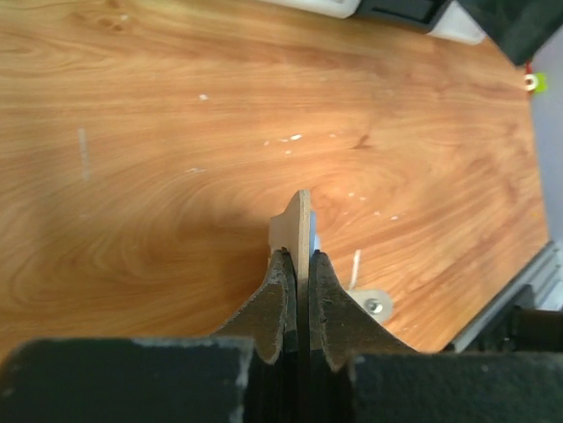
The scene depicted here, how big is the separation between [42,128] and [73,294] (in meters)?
0.068

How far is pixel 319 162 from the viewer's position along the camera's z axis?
286mm

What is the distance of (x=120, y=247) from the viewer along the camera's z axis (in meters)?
0.189

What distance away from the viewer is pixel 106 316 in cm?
18.2

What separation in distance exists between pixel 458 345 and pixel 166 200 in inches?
13.59

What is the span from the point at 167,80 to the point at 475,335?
16.07 inches

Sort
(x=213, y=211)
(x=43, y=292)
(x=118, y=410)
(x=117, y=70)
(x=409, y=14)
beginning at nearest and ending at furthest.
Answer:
(x=118, y=410), (x=43, y=292), (x=117, y=70), (x=213, y=211), (x=409, y=14)

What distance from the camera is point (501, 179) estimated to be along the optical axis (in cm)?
54.1

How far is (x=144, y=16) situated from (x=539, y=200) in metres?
0.677

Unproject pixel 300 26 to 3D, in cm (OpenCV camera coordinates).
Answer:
(1.3, -12.6, 28.2)

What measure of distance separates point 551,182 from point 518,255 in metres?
0.238

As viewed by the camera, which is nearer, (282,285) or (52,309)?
(282,285)

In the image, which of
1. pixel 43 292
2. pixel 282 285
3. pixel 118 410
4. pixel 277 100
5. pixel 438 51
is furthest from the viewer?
pixel 438 51

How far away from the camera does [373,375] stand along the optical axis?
1.31 inches

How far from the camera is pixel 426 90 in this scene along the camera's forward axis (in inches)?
15.93

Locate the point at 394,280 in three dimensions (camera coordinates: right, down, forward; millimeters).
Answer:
(93, 57, 338)

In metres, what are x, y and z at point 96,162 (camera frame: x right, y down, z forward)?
(-0.079, -0.021, 0.184)

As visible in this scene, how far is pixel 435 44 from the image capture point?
42.7 cm

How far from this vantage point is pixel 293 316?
91mm

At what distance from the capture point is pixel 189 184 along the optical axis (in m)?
0.215

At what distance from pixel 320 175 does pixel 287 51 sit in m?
0.084

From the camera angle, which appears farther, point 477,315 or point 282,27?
point 477,315
